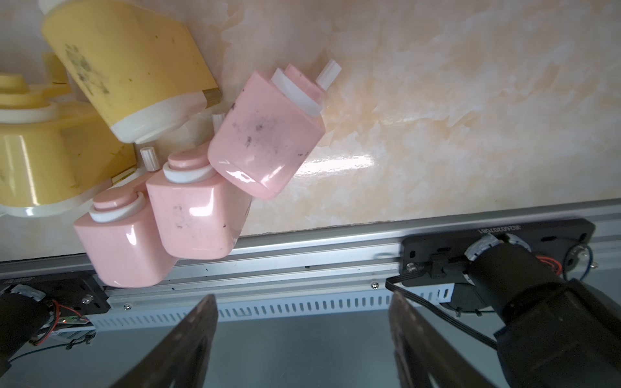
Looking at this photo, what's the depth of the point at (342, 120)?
Looks like 20.1 cm.
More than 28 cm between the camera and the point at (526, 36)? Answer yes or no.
No.
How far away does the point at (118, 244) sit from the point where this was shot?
Around 17.0 cm.
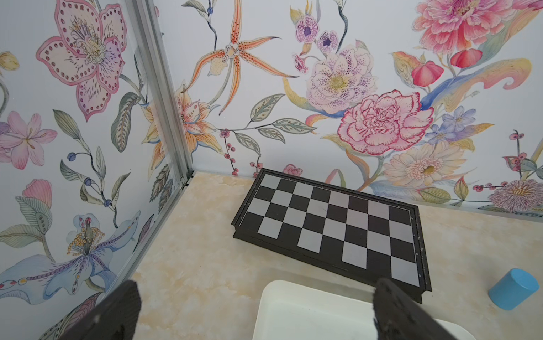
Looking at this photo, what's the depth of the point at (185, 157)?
Looks like 58.9 cm.
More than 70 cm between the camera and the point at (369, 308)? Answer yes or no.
No.
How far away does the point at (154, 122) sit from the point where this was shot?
Around 49.2 cm.
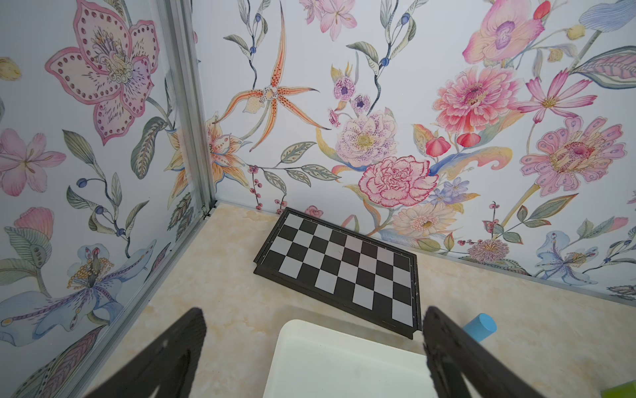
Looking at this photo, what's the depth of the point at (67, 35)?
Looks like 23.7 cm.
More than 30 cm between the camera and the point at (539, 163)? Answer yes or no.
Yes.
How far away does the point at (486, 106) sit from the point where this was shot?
Around 37.9 cm.
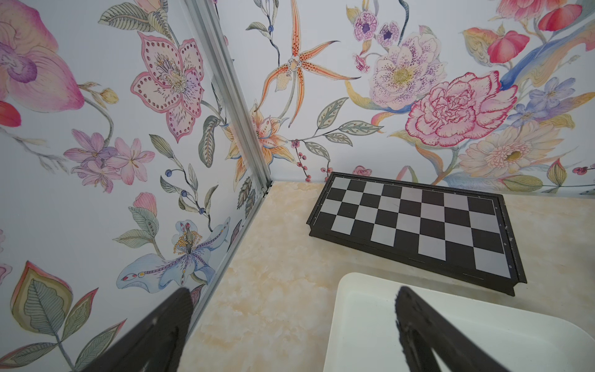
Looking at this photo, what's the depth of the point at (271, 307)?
Looks like 34.6 cm.
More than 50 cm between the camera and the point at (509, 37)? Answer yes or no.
No.
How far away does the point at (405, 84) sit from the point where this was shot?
Around 37.6 cm.
